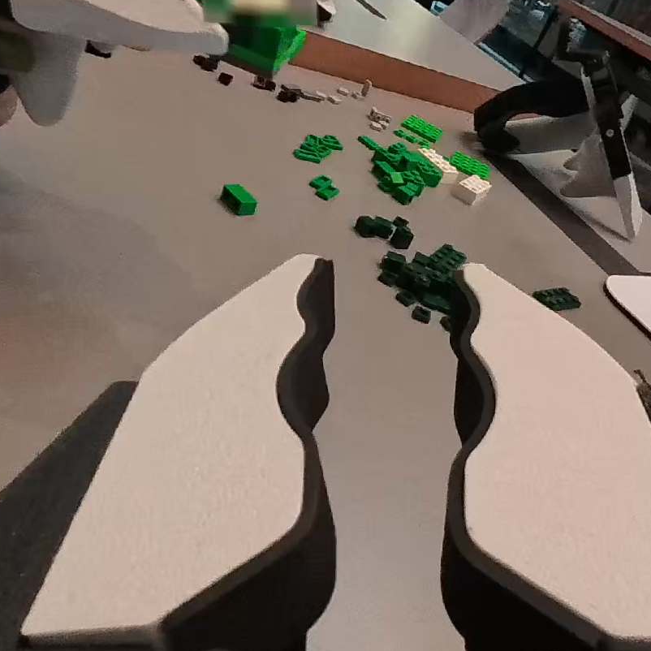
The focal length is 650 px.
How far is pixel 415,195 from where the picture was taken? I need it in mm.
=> 424
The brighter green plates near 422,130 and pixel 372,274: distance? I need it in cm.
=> 25.5
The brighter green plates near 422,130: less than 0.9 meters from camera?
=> Yes
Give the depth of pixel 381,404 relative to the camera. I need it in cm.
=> 25.1
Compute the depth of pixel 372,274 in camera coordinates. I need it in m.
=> 0.328
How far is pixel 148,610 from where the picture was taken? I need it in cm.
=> 6.7
